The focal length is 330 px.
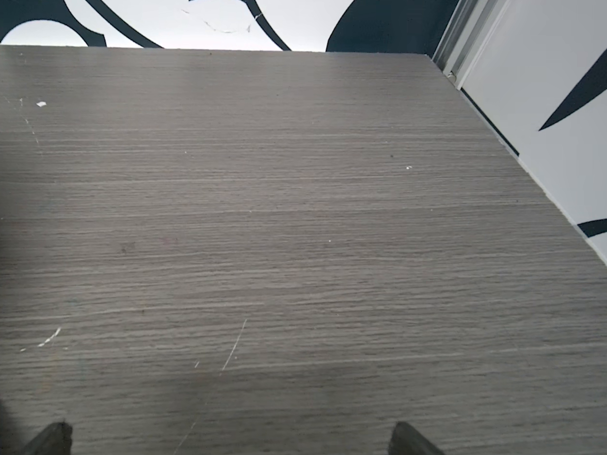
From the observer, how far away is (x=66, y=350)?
0.135 m

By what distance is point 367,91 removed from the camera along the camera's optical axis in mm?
367

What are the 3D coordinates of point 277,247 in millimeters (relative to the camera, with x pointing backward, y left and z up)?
(-204, 18, -12)

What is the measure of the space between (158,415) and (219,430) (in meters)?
0.028

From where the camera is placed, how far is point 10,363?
12.5 cm

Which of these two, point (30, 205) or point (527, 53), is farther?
point (527, 53)

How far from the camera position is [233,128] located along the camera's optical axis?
0.278m

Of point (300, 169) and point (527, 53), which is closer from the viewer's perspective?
point (300, 169)

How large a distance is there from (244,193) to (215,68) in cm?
19.0

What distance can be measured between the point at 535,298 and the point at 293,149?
18.1 centimetres

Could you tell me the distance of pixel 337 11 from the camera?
1.325ft

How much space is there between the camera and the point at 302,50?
0.420m

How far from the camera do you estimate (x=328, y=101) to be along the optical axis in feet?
1.113

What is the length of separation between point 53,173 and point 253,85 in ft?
0.679

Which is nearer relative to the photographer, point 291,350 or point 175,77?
point 291,350

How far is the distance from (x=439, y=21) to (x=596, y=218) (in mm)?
260

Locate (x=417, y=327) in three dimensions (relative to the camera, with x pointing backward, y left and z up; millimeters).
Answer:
(-190, -59, -52)

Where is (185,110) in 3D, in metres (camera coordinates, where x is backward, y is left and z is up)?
(-0.286, 0.108, 0.099)

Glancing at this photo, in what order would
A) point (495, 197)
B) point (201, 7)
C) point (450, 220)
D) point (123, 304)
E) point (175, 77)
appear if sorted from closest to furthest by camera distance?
point (123, 304)
point (450, 220)
point (495, 197)
point (175, 77)
point (201, 7)

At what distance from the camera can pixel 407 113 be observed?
0.349 m

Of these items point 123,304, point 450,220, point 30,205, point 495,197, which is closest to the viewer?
point 123,304

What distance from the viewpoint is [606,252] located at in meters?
0.327

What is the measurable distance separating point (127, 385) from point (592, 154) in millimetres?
404
